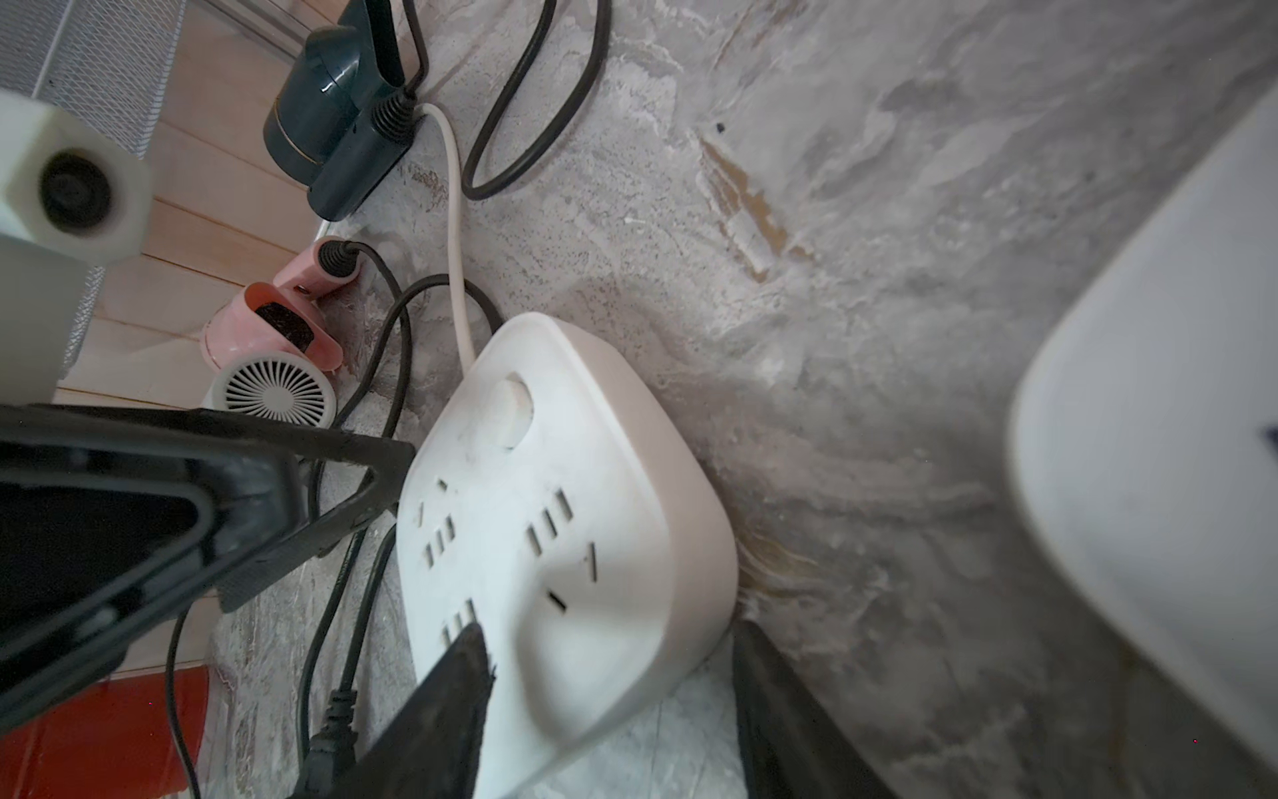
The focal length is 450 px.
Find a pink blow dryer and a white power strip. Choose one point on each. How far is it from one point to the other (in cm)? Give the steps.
Pink blow dryer: at (273, 317), depth ≈ 30.7 cm
White power strip: at (566, 534), depth ≈ 10.5 cm
Difference across the image ≈ 23.6 cm
Depth difference = 30.7 - 10.5 = 20.2 cm
Distance = √(difference across the image² + depth difference²) = √(23.6² + 20.2²) = 31.1 cm
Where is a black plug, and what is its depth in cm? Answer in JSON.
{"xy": [330, 758], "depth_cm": 18.7}
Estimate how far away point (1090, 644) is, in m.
0.07
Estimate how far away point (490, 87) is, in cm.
24.4
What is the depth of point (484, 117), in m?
0.24
